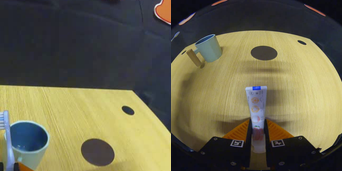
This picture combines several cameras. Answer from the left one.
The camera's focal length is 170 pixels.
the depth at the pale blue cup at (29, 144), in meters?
I'd say 0.317 m.

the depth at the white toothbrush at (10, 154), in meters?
I'd say 0.133 m.

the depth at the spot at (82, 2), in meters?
I'd say 0.441 m.

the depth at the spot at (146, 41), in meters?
I'd say 0.608 m.

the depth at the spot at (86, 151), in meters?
I'd say 0.415 m.

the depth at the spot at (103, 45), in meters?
I'd say 0.568 m.

